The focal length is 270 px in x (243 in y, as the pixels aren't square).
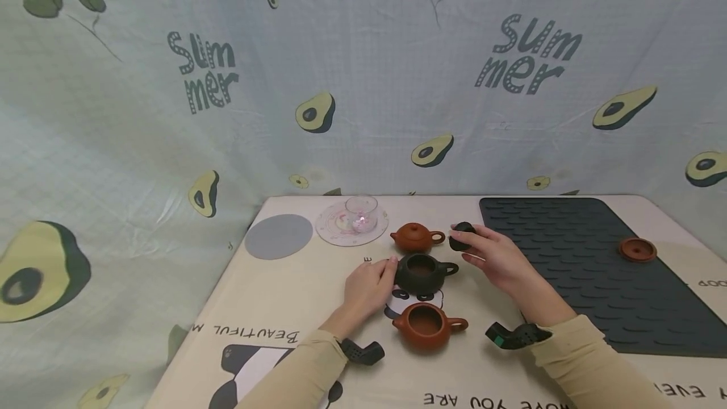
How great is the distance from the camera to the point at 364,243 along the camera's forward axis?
60.9 centimetres

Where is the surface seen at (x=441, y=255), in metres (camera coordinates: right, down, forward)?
(0.154, 0.114, 0.560)

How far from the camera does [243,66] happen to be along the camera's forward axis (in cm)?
52.2

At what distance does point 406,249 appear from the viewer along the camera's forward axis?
558mm

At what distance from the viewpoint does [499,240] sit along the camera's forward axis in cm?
44.7

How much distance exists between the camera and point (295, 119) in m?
0.589

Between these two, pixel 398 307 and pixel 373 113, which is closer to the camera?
pixel 398 307

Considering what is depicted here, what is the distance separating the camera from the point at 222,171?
0.551 m

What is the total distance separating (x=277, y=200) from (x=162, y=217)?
35.4 cm

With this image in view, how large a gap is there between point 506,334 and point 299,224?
481 millimetres

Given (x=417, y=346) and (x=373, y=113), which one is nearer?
(x=417, y=346)

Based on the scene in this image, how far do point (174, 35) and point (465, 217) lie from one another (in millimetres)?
655

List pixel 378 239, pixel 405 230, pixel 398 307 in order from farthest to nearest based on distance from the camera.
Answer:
pixel 378 239 → pixel 405 230 → pixel 398 307

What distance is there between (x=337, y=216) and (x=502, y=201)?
0.422 metres

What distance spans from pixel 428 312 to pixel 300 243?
310mm

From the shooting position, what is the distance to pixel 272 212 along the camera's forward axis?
0.703 meters

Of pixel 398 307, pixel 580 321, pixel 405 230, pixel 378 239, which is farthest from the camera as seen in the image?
pixel 378 239

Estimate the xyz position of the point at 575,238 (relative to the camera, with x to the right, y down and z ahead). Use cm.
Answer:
(45.1, 7.9, 58.7)

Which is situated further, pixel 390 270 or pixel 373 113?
pixel 373 113

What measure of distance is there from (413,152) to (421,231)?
0.686 feet

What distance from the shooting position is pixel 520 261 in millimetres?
388

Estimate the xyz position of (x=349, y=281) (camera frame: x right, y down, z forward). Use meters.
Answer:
(-0.031, 0.154, 0.493)

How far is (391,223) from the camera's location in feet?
2.148
